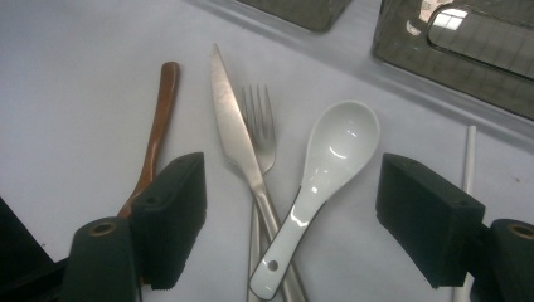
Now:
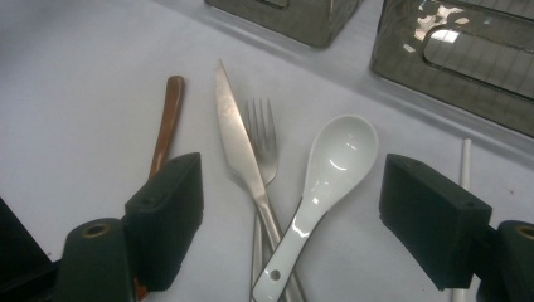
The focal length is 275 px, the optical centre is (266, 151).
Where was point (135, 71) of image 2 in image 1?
[129, 57]
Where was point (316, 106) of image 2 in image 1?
[316, 92]
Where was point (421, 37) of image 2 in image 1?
[425, 18]
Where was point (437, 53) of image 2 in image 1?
[442, 35]
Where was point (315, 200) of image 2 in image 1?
[314, 189]
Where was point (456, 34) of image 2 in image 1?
[464, 13]
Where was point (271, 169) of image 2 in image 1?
[269, 157]
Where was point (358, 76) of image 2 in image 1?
[359, 60]
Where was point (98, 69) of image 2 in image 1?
[91, 56]
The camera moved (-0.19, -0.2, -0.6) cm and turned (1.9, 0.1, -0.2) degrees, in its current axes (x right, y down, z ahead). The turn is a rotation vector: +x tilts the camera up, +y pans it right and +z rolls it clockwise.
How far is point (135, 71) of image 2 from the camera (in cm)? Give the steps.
Same point in image 1: (129, 57)
Lens distortion: small
Corrected for the turn = (129, 57) rotated by (-1.9, -0.1, 0.2) degrees = (130, 67)
Disparity in x = 130 - 135 = -5 px, too small to triangulate
Depth ≈ 26.6 cm
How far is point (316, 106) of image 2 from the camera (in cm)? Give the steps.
Same point in image 1: (316, 92)
Lens distortion: small
Corrected for the turn = (316, 92) rotated by (-1.9, -0.1, 0.2) degrees = (315, 102)
Disparity in y = 102 - 106 = -4 px, too small to triangulate
Depth ≈ 21.9 cm
